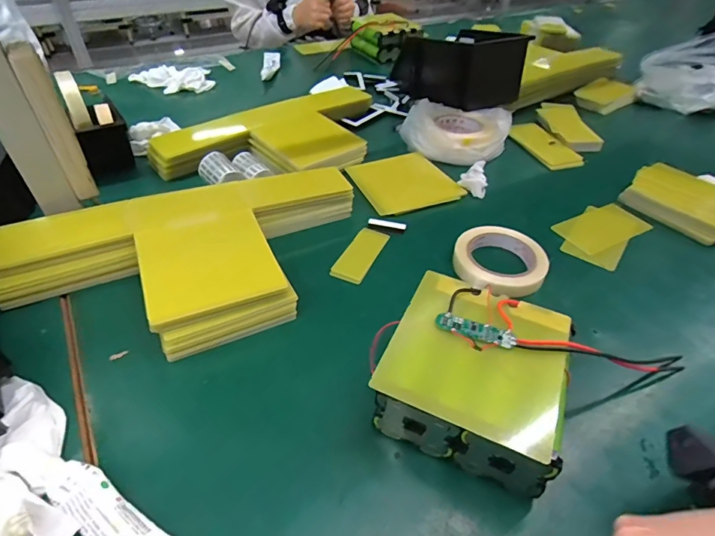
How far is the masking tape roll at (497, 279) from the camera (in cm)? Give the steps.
Endpoints: (452, 261), (549, 261)
Real size ≈ 12.2 cm
Size in pixels = 549 - 452 = 97 px
Focal length ≈ 420 px
Depth = focal length · real size / size in pixels = 420 · 12.2 / 97 = 52.8 cm
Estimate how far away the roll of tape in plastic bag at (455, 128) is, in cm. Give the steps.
Endpoints: (398, 128), (505, 139)
Real size ≈ 19.3 cm
Size in pixels = √((505 - 398)² + (139 - 128)²) = 108 px
Depth = focal length · real size / size in pixels = 420 · 19.3 / 108 = 75.1 cm
